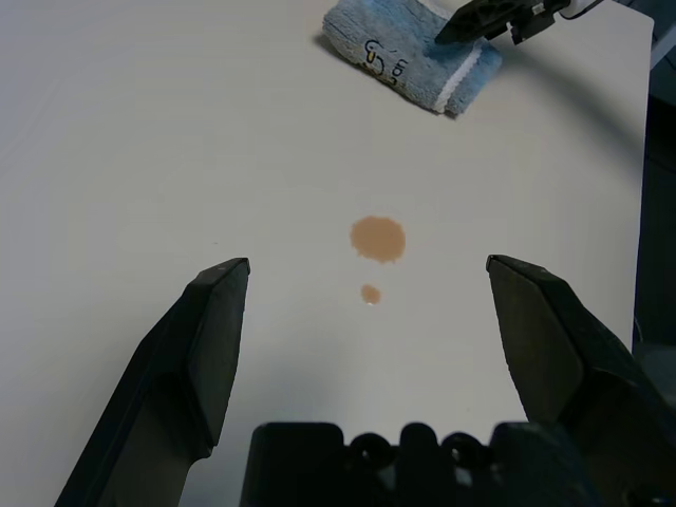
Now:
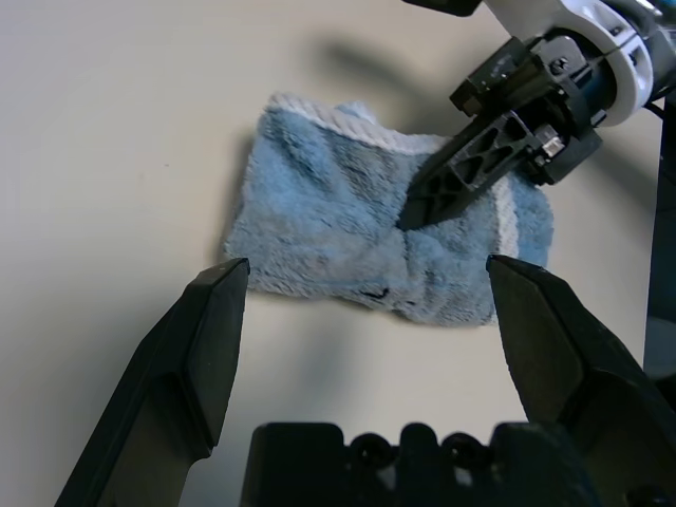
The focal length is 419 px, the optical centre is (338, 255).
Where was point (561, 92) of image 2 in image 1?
moved
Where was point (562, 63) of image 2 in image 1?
moved
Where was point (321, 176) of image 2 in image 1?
moved
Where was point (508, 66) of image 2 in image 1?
moved
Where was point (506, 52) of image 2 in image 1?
moved
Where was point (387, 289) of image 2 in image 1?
moved
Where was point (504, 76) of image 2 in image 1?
moved
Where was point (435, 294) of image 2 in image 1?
moved
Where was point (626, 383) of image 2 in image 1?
on the gripper
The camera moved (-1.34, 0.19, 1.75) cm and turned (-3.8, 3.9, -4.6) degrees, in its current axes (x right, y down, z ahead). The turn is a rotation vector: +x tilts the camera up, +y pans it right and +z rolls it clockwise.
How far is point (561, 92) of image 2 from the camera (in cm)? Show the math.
Match in image 1: it moved, so can't triangulate
Depth ≈ 20.2 cm
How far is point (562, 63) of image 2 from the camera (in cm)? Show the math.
Match in image 1: it moved, so can't triangulate
Depth ≈ 20.3 cm
